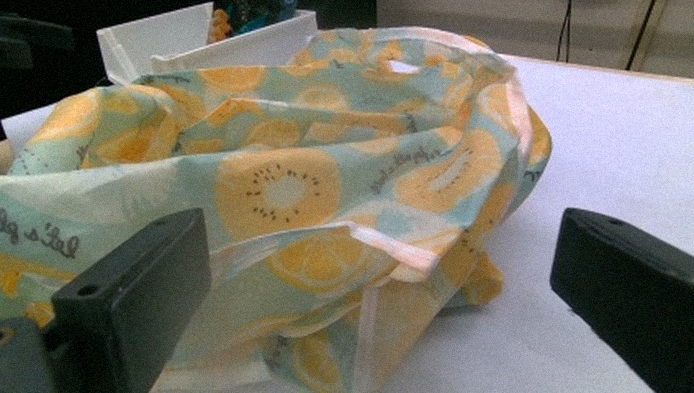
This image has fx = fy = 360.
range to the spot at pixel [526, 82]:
15 in
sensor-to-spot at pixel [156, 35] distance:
22 in
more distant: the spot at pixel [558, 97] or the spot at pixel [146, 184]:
the spot at pixel [558, 97]
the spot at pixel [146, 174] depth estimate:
5 in
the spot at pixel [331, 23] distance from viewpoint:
51 in
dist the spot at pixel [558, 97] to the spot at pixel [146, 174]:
15 in
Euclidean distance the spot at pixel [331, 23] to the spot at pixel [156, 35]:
34 in
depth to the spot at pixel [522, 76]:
16 in
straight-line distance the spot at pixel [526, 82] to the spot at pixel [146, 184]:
16 in
